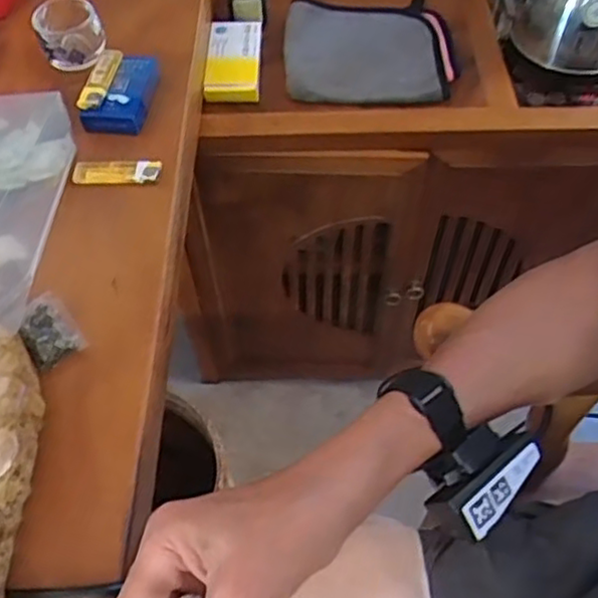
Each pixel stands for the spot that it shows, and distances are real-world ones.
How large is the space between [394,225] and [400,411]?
537mm

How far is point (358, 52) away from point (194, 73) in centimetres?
21.9

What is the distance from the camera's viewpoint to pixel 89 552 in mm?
446

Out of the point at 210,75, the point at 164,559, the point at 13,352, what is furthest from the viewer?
the point at 210,75

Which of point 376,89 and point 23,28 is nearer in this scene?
point 23,28

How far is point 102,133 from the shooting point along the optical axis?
64.4cm

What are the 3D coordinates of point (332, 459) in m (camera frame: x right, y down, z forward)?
(0.017, 0.082, 0.360)

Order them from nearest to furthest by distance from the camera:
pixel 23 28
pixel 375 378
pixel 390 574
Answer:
1. pixel 390 574
2. pixel 23 28
3. pixel 375 378

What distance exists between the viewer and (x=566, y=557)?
52.5 centimetres

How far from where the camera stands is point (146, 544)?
34.2 centimetres

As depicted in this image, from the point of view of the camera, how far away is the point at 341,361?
3.786 feet

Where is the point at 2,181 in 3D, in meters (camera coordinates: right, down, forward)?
(-0.255, -0.101, 0.589)

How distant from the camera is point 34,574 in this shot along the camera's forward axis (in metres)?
0.437

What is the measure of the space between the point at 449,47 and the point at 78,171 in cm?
48.6

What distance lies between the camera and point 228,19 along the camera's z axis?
32.17 inches

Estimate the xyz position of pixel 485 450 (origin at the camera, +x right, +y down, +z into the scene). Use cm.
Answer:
(10.4, 8.4, 39.6)

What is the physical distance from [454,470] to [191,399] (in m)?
0.860

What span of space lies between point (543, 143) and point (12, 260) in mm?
572

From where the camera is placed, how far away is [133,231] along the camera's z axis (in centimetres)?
58.7

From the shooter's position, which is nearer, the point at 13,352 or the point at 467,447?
the point at 467,447

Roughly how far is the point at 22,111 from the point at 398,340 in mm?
674

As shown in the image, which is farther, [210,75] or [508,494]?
[210,75]

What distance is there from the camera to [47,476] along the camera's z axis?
47.3 centimetres
